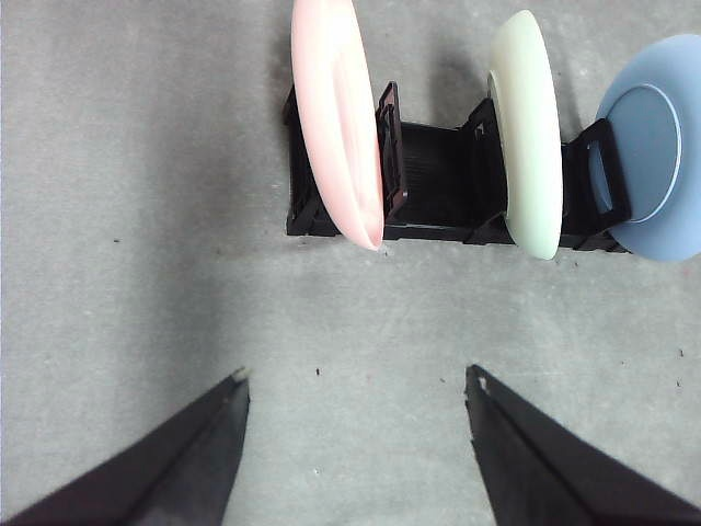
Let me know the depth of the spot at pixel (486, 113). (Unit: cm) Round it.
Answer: 43
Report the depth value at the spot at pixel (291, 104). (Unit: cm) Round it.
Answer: 42
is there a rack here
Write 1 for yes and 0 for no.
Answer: 1
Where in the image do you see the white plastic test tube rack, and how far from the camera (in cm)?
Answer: Not in the image
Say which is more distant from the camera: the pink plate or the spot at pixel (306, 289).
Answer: spot at pixel (306, 289)
